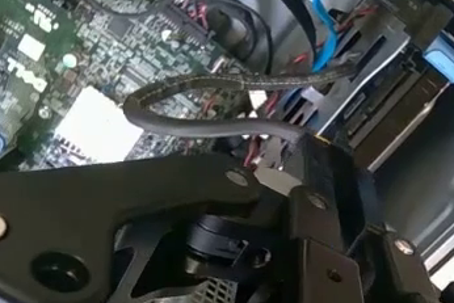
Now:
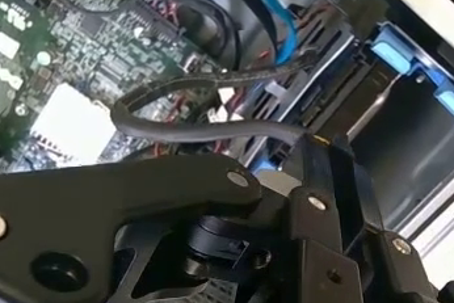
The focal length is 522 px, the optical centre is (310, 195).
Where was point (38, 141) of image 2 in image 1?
[61, 144]
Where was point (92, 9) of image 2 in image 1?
[120, 11]
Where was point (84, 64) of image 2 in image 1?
[110, 67]
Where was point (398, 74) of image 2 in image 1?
[447, 82]
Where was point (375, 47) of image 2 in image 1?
[428, 56]
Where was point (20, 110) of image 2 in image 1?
[43, 113]
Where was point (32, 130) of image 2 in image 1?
[55, 133]
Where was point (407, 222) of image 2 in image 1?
[451, 233]
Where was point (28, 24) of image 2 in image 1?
[54, 25]
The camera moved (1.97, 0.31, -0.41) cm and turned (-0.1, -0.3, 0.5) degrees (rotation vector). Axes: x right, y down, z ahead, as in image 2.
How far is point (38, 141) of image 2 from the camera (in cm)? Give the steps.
Same point in image 1: (61, 144)
Lens distortion: small
Corrected for the turn = (61, 144) rotated by (0.1, 0.3, -0.5) degrees = (64, 145)
Parallax in x = 64 − 38 = 26 px
Pixels from centre = 64 − 310 = -246 px
Depth = (focal length × move right − pixels from centre × move ahead) / parallax = (522 × 1.97 − (-246) × (-0.41)) / 26 = (1028.34 − 100.86) / 26 = 927.48 / 26 = 35.7 cm
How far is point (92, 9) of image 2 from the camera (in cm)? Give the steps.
Same point in image 1: (120, 11)
Lens distortion: small
Corrected for the turn = (120, 11) rotated by (0.1, 0.3, -0.5) degrees = (121, 12)
Parallax in x = 121 − 92 = 29 px
Pixels from centre = 121 − 310 = -189 px
Depth = (focal length × move right − pixels from centre × move ahead) / parallax = (522 × 1.97 − (-189) × (-0.41)) / 29 = (1028.34 − 77.49) / 29 = 950.85 / 29 = 32.8 cm
